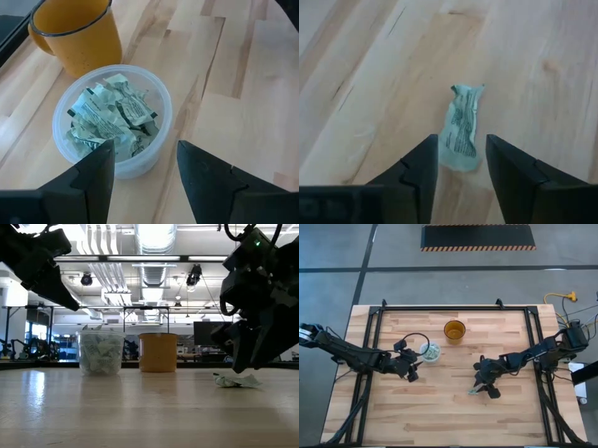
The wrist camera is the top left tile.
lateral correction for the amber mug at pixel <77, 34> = left
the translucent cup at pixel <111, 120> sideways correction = left by 2.4cm
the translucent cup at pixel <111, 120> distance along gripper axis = 5.9cm
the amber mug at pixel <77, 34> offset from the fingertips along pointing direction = 15.3cm
